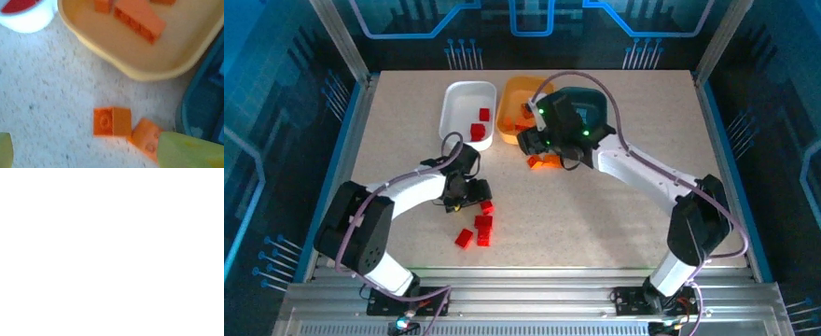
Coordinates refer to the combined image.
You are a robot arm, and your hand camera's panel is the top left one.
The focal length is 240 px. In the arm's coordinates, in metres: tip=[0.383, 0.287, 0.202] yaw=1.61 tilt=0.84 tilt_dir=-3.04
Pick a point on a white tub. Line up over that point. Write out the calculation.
White tub: pixel (32, 19)
Going straight down, the gripper lands at: (96, 148)
Error right in the picture ≈ -0.069 m
Error up in the picture ≈ 0.141 m
Picture right, in the arm's axes = (cos(yaw), sin(yaw)) = (cos(1.61), sin(1.61)) = (-0.039, 0.999)
Picture up, in the arm's axes = (-sin(yaw), cos(yaw)) = (-0.999, -0.039)
Move = error right × picture right + error up × picture up = -0.069 × (-0.039, 0.999) + 0.141 × (-0.999, -0.039) = (-0.138, -0.074) m
New position = tip + move = (0.383, 0.287) + (-0.138, -0.074) = (0.245, 0.213) m
Length of the move = √((-0.138)² + (-0.074)²) = 0.157 m
Lined up to begin with (within 0.02 m)? 0.157 ≥ 0.02, so no
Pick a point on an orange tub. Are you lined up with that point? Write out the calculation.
Orange tub: pixel (190, 29)
Going straight down, the gripper lands at: (96, 148)
Error right in the picture ≈ 0.123 m
Error up in the picture ≈ 0.138 m
Picture right, in the arm's axes = (cos(yaw), sin(yaw)) = (cos(1.61), sin(1.61)) = (-0.039, 0.999)
Picture up, in the arm's axes = (-sin(yaw), cos(yaw)) = (-0.999, -0.039)
Move = error right × picture right + error up × picture up = 0.123 × (-0.039, 0.999) + 0.138 × (-0.999, -0.039) = (-0.143, 0.117) m
New position = tip + move = (0.383, 0.287) + (-0.143, 0.117) = (0.240, 0.404) m
Length of the move = √((-0.143)² + 0.117²) = 0.185 m
Lined up (within 0.02 m)? 0.185 ≥ 0.02, so no
